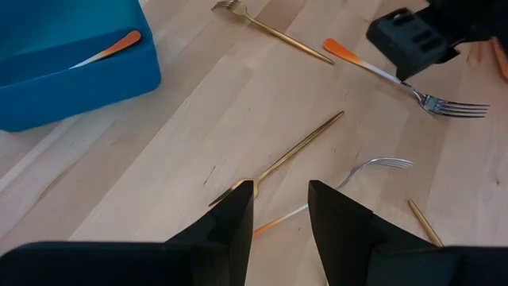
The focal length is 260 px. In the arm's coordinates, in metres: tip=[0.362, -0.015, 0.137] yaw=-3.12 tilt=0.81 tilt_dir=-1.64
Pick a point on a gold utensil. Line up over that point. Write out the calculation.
Gold utensil: pixel (318, 131)
Where the gripper would land: (252, 235)
Offset right in the image ≈ 0.071 m
Offset up in the image ≈ 0.109 m
Image right, in the arm's axes = (cos(yaw), sin(yaw)) = (cos(-3.12), sin(-3.12)) = (-1.000, -0.022)
Image up, in the arm's axes = (-sin(yaw), cos(yaw)) = (0.022, -1.000)
Move = offset right × image right + offset up × image up = 0.071 × (-1.000, -0.022) + 0.109 × (0.022, -1.000) = (-0.069, -0.111) m
Target = tip + move = (0.362, -0.015) + (-0.069, -0.111) = (0.293, -0.126) m
Distance to move = √((-0.069)² + (-0.111)²) = 0.131 m
Lined up before moving (within 0.02 m)? 0.131 ≥ 0.02, so no
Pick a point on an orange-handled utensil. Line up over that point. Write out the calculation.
Orange-handled utensil: pixel (131, 39)
Where the gripper would land: (252, 235)
Offset right in the image ≈ -0.155 m
Offset up in the image ≈ 0.227 m
Image right, in the arm's axes = (cos(yaw), sin(yaw)) = (cos(-3.12), sin(-3.12)) = (-1.000, -0.022)
Image up, in the arm's axes = (-sin(yaw), cos(yaw)) = (0.022, -1.000)
Move = offset right × image right + offset up × image up = -0.155 × (-1.000, -0.022) + 0.227 × (0.022, -1.000) = (0.160, -0.224) m
Target = tip + move = (0.362, -0.015) + (0.160, -0.224) = (0.522, -0.239) m
Distance to move = √(0.160² + (-0.224)²) = 0.275 m
Lined up before moving (within 0.02 m)? 0.275 ≥ 0.02, so no
